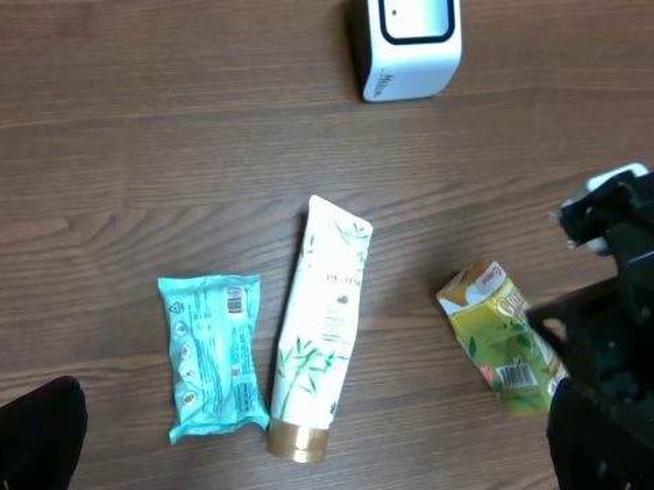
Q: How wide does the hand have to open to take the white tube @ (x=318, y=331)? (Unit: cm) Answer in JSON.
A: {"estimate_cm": 6.0}
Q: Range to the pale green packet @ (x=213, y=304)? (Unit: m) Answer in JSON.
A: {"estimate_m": 0.365}
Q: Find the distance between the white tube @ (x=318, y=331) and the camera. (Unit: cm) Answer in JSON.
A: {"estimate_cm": 36.4}
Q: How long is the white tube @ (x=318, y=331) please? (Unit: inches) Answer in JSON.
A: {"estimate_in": 8.2}
